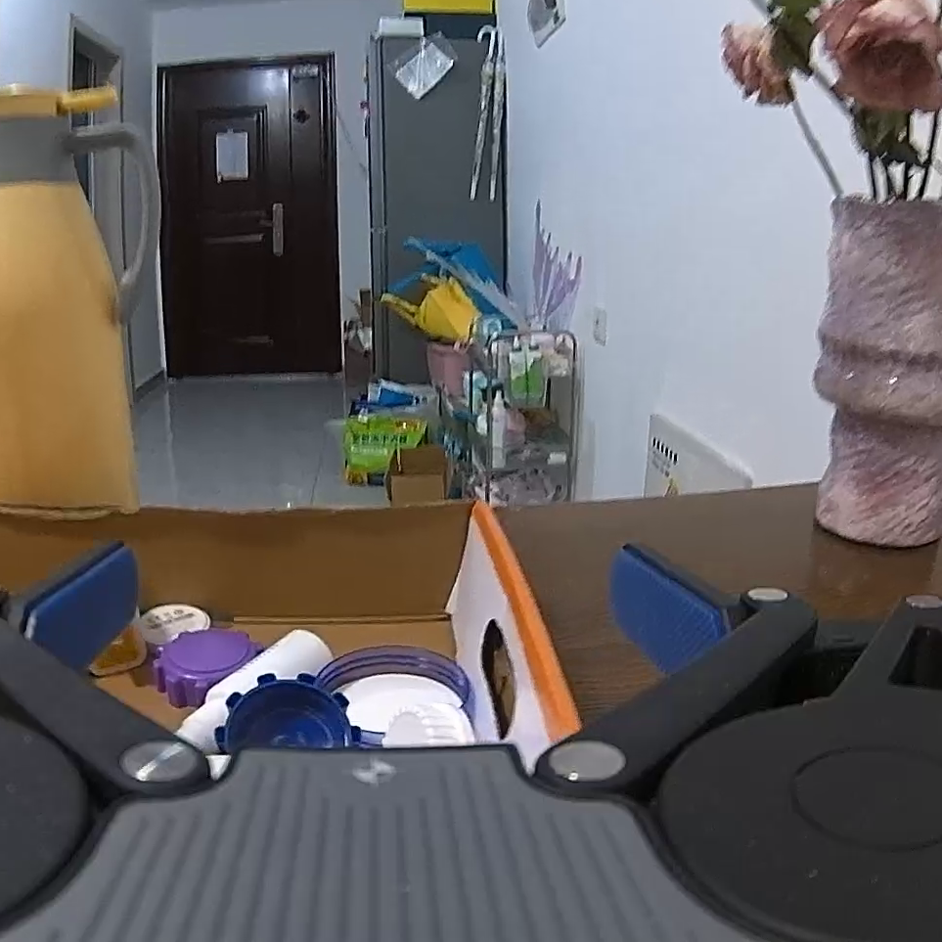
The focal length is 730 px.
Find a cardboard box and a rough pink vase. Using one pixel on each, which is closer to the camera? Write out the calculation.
Cardboard box: at (421, 471), depth ≈ 216.2 cm
Rough pink vase: at (904, 299), depth ≈ 38.0 cm
Compare the depths: 38.0 < 216.2
Closer to the camera: rough pink vase
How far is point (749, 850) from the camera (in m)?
0.041
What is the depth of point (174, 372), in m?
4.755
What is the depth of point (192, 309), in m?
4.681
